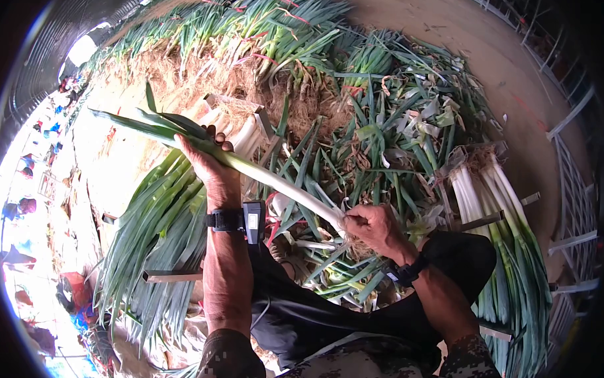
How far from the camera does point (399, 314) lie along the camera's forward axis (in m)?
0.370

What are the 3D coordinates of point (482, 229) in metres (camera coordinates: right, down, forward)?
(0.583, 0.131, 0.452)

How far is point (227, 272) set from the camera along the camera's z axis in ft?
0.941

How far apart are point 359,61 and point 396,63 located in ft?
0.957

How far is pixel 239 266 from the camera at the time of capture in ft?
0.997

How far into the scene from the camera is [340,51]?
1.037m

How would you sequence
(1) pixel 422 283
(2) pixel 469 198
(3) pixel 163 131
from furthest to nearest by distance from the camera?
(2) pixel 469 198
(3) pixel 163 131
(1) pixel 422 283

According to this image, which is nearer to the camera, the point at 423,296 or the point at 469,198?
the point at 423,296

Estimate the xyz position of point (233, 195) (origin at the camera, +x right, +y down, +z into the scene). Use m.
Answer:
(-0.113, 0.011, 0.322)

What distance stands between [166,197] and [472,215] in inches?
38.92

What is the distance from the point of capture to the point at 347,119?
922 millimetres

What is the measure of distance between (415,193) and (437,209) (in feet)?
0.400

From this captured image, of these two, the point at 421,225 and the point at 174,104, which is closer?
the point at 421,225

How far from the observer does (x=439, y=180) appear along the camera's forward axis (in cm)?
63.7

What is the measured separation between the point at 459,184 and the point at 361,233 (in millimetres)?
522

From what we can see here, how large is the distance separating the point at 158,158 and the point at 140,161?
228 millimetres

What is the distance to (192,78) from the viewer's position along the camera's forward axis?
1131mm

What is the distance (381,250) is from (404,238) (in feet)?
0.147

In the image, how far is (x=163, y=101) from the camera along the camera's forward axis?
1.272m

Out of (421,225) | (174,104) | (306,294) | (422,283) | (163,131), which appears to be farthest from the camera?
(174,104)

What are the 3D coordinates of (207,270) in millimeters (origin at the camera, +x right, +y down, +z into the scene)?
(-157, 134, 290)

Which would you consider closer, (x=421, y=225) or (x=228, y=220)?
(x=228, y=220)

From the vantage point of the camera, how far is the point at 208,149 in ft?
1.096
